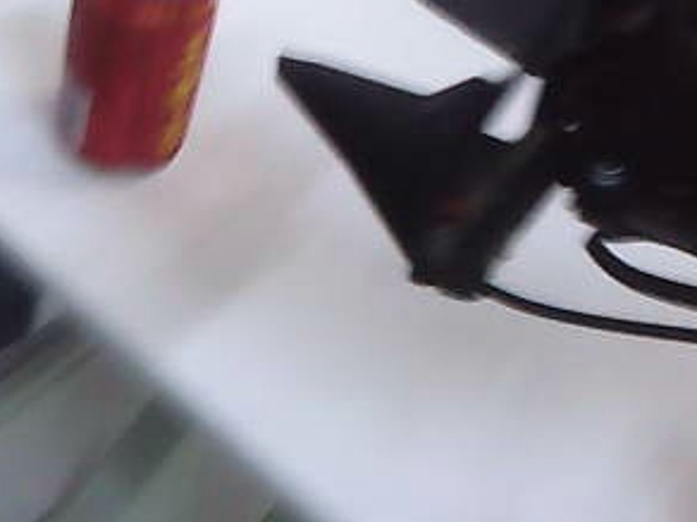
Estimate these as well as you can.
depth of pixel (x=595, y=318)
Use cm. 54.7 centimeters or so.
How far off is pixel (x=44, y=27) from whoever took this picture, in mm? Around 575 millimeters.
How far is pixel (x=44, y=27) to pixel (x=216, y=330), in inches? About 8.5 inches, straight-line.
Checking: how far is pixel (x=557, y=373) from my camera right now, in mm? Approximately 522 millimeters.
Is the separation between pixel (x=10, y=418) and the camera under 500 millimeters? no
